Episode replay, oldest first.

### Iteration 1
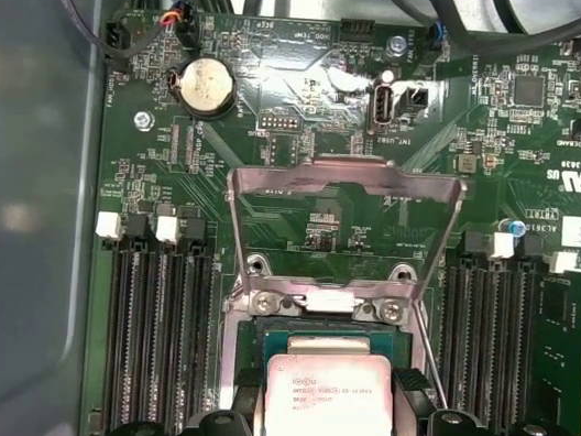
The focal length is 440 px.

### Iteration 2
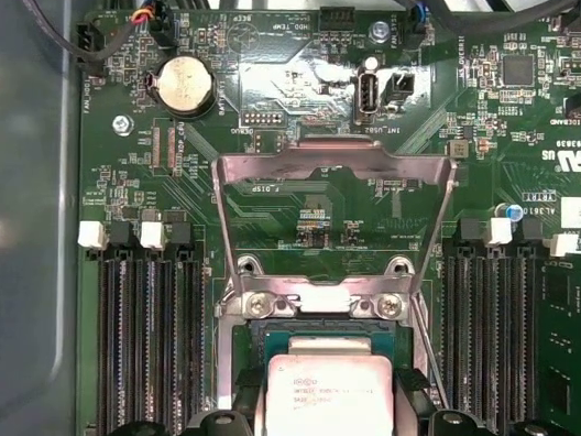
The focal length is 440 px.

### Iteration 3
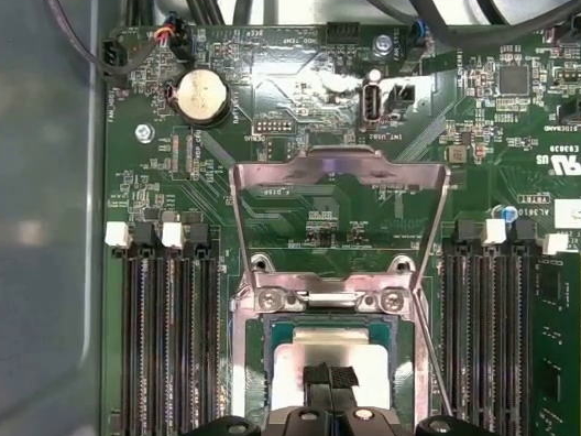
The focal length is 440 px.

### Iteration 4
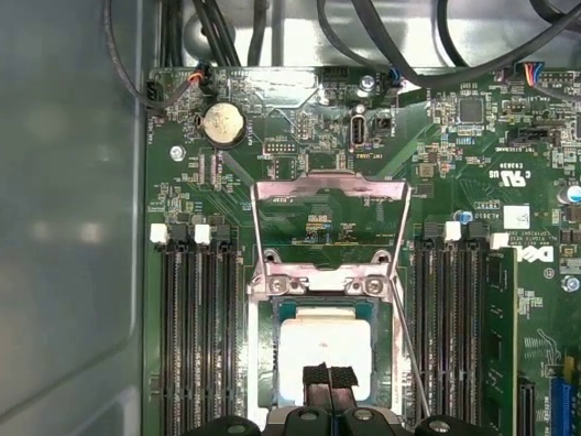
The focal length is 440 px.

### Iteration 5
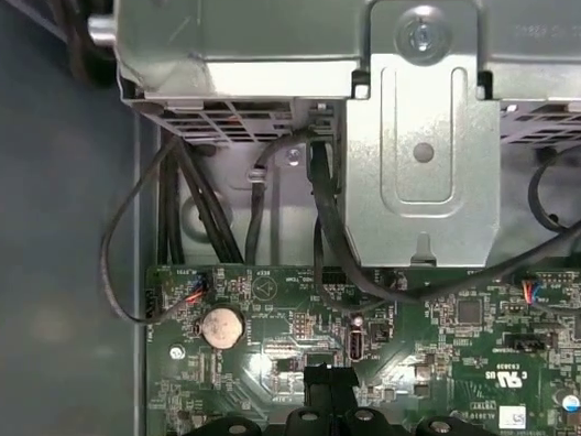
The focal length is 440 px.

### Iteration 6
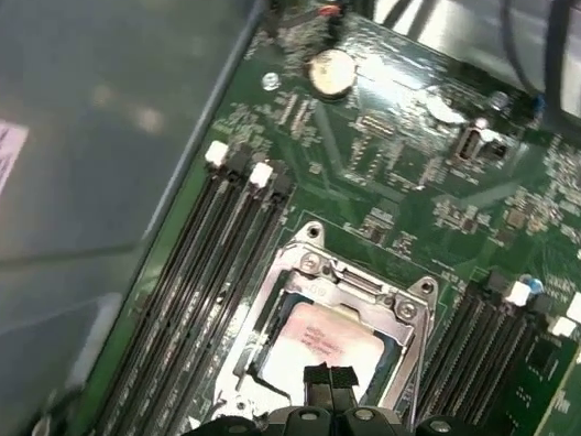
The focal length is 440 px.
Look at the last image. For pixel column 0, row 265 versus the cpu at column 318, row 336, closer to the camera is pixel column 0, row 265.
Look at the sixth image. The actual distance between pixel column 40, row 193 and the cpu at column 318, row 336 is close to twelve centimetres.
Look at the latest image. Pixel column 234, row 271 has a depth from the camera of twenty centimetres.
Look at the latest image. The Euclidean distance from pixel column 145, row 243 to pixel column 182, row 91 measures seven centimetres.
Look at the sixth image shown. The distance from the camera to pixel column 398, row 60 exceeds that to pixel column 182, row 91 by three centimetres.
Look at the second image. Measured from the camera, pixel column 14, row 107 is thirteen centimetres away.
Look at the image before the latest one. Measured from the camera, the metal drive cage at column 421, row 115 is fourteen centimetres away.
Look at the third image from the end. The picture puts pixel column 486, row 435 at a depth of ten centimetres.
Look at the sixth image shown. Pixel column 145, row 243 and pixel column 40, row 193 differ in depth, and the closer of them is pixel column 40, row 193.
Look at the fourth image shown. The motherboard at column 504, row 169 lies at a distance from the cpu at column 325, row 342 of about twelve centimetres.
